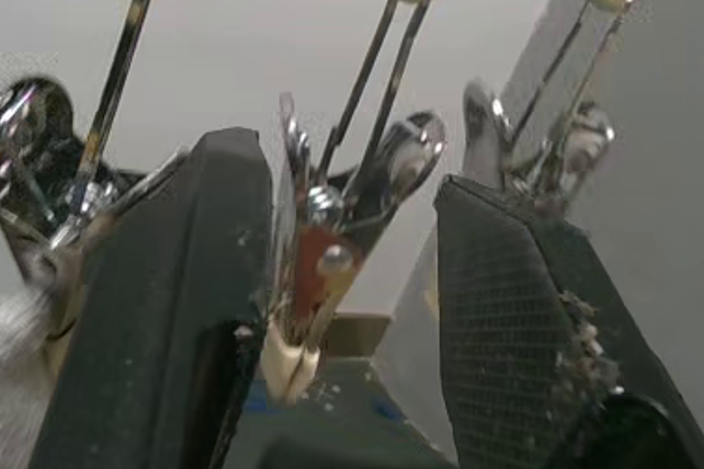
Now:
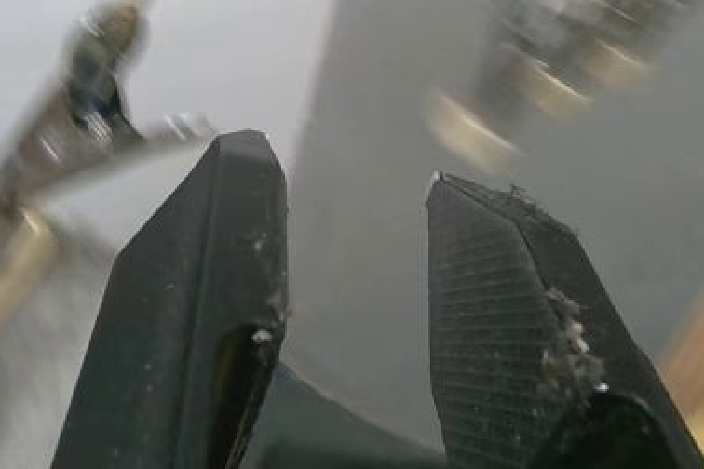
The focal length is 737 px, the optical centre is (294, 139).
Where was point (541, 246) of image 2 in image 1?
on the gripper
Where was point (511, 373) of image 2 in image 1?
on the gripper
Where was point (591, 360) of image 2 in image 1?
on the gripper
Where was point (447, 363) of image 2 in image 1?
on the gripper
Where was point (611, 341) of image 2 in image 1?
on the gripper
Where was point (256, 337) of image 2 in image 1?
on the gripper
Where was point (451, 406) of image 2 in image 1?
on the gripper
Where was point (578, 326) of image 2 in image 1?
on the gripper
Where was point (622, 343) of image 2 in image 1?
on the gripper
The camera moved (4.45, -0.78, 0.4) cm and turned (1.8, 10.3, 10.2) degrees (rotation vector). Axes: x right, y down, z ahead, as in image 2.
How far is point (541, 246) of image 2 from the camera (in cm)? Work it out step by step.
In image 1: it moves with the camera, so can't triangulate
Estimated depth ~ 7.6 cm
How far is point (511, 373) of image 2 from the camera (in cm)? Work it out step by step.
In image 1: it moves with the camera, so can't triangulate
Estimated depth ~ 7.1 cm
